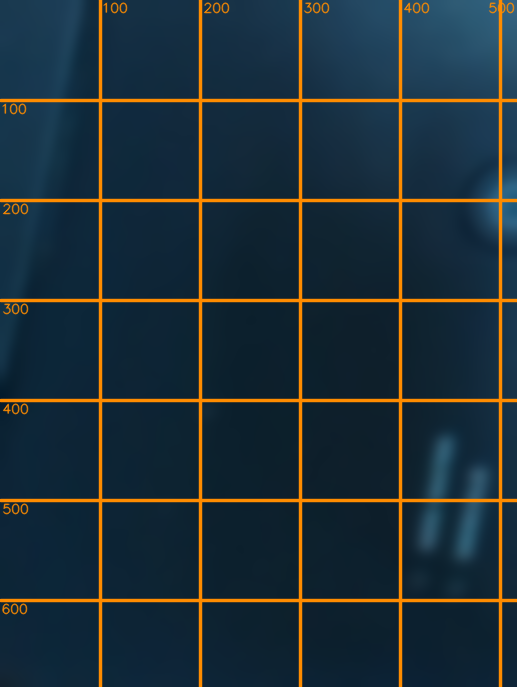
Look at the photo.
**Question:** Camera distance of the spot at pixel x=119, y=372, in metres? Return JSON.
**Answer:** {"value_m": 0.148}

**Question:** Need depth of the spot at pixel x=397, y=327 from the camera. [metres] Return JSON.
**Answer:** {"value_m": 0.141}

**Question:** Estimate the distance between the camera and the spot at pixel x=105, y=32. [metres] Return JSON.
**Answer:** {"value_m": 0.157}

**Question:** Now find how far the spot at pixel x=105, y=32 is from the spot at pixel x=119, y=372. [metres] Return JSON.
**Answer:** {"value_m": 0.050}

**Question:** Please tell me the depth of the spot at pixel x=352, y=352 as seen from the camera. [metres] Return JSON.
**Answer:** {"value_m": 0.142}

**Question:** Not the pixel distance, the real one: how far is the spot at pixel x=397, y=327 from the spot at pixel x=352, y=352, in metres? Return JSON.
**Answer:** {"value_m": 0.007}

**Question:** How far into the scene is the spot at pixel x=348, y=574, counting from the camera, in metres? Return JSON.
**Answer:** {"value_m": 0.138}

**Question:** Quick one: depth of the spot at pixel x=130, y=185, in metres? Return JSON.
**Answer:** {"value_m": 0.152}

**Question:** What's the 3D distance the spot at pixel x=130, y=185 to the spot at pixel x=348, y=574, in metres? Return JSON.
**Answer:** {"value_m": 0.062}

